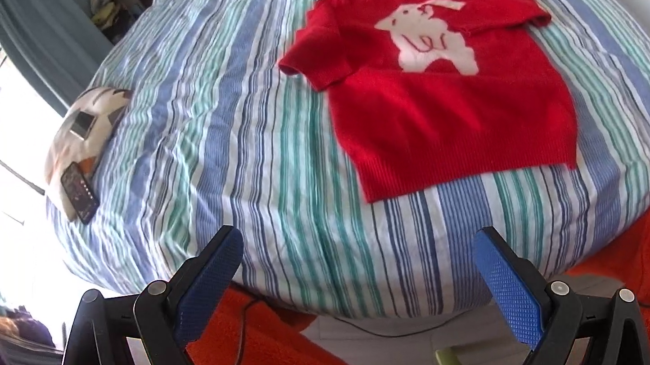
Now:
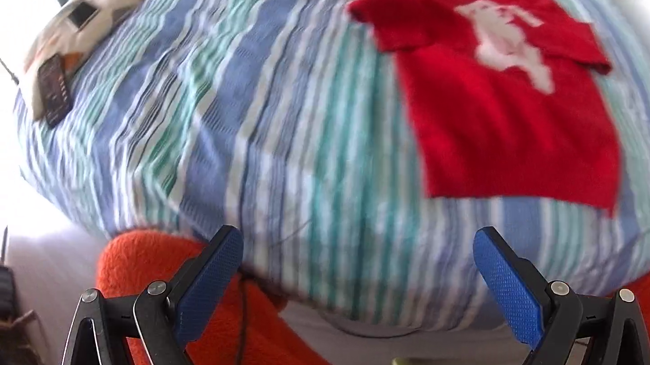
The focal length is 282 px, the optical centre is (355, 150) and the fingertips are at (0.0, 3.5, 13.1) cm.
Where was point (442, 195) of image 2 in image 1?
[379, 199]
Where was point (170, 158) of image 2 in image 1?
[182, 223]
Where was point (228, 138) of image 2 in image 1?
[217, 198]
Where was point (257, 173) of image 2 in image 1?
[242, 219]
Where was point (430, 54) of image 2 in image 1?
[355, 79]
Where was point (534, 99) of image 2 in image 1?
[456, 85]
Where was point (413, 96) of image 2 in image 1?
[342, 124]
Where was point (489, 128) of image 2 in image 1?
[413, 129]
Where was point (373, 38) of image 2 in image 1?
[308, 83]
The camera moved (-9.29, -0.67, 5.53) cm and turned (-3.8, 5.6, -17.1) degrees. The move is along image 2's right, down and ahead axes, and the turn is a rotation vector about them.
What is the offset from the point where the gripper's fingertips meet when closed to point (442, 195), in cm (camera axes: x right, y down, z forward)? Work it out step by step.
Same point in image 1: (379, 199)
Lens distortion: small
With the camera's turn undone = (379, 199) rotated by (3.8, -5.6, 17.1) degrees = (339, 181)
Parallax in x = 339 - 442 = -103 px
Pixels from centre = 339 - 355 = -16 px
Depth = (focal length × move right - pixels from centre × move ahead) / parallax = (282 × (-9.29) - (-16) × 5.53) / (-103) = (-2619.78 - (-88.48)) / (-103) = -2531.3 / (-103) = 24.6 cm
Right of the camera ≈ 8.0 cm
Down from the camera ≈ 4.2 cm
From the fingertips = (right, down, depth) - fingertips = (8.0, 4.2, 24.6) - (0.0, 3.5, 13.1) = (8.0, 0.7, 11.5) cm
Between the fingers? no
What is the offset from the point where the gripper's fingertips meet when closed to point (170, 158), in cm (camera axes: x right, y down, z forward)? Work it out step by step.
Same point in image 1: (182, 223)
Lens distortion: too large to triangulate
Estimated depth ≈ 25.3 cm
Right of the camera ≈ -19.7 cm
Down from the camera ≈ 0.9 cm
From the fingertips = (right, down, depth) - fingertips = (-19.7, 0.9, 25.3) - (0.0, 3.5, 13.1) = (-19.7, -2.6, 12.2) cm
Between the fingers? no
